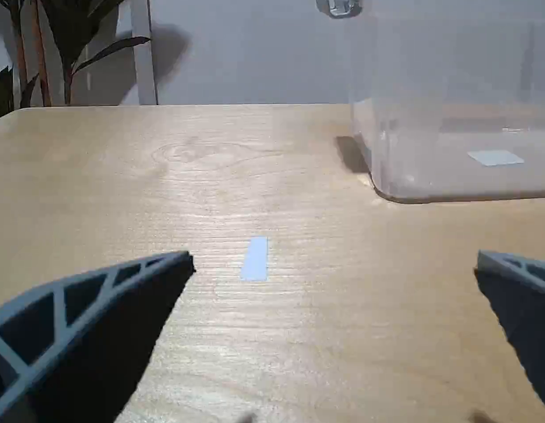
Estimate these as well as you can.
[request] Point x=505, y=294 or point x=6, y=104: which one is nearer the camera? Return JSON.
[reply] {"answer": "point x=505, y=294"}
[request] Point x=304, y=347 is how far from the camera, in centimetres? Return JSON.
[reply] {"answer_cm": 20.0}
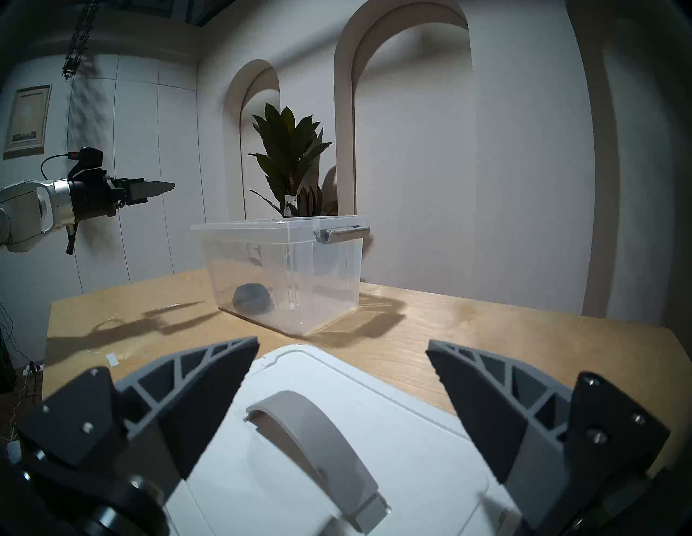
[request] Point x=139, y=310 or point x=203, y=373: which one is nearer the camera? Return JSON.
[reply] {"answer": "point x=203, y=373"}
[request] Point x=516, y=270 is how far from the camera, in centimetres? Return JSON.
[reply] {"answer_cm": 115.1}
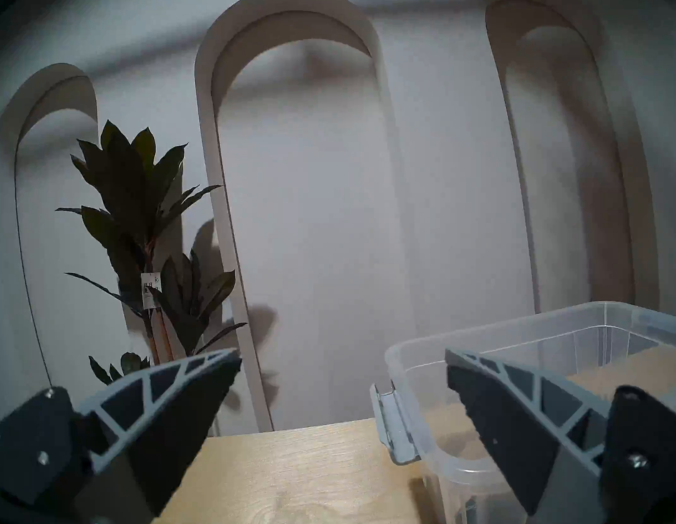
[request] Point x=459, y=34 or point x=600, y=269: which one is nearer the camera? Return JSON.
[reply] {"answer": "point x=459, y=34"}
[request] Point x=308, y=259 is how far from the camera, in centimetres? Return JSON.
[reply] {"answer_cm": 147.0}
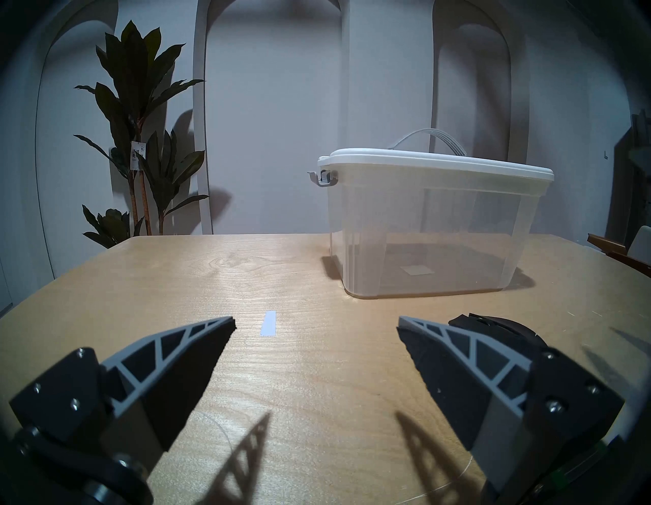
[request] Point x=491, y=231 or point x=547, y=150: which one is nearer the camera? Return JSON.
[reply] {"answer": "point x=491, y=231"}
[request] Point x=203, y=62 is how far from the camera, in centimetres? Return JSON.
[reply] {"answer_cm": 122.6}
